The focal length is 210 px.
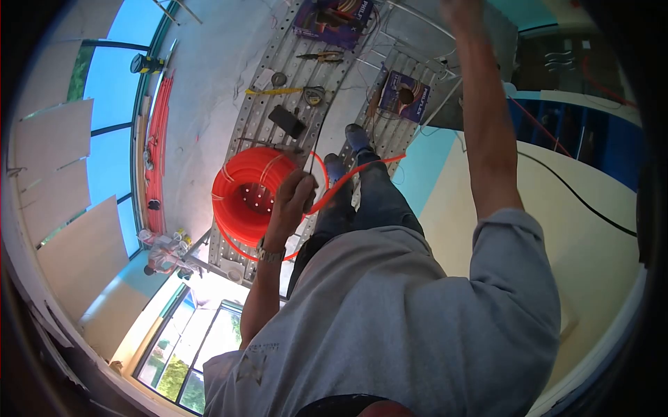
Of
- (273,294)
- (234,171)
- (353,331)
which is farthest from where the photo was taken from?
(234,171)

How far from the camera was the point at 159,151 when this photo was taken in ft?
8.75

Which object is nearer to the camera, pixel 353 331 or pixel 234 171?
pixel 353 331

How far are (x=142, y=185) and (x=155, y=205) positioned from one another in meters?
0.47

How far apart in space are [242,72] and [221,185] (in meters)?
2.38

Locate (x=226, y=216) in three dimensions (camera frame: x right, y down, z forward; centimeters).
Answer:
(-41.7, 1.8, 82.1)

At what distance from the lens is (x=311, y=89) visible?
2.493 ft

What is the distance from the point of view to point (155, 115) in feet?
7.78

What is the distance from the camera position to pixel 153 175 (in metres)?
2.83

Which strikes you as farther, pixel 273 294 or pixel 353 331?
pixel 273 294

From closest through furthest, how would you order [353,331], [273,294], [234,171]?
1. [353,331]
2. [273,294]
3. [234,171]

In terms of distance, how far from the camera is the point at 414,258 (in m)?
0.35

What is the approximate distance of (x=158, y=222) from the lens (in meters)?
3.14

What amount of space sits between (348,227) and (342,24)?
766 millimetres

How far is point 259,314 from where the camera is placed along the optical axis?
389 millimetres

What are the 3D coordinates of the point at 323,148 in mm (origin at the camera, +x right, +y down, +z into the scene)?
(-49, -800, 2627)

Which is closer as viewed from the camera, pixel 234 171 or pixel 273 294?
pixel 273 294

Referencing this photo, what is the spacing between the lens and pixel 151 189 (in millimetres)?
2924

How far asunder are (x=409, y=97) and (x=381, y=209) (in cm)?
89.1

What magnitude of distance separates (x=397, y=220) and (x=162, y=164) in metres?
3.78

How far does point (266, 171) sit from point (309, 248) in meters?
0.40

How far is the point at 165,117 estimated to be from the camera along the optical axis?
247.2 cm

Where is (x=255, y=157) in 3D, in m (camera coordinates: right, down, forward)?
(-0.286, -0.216, 0.797)
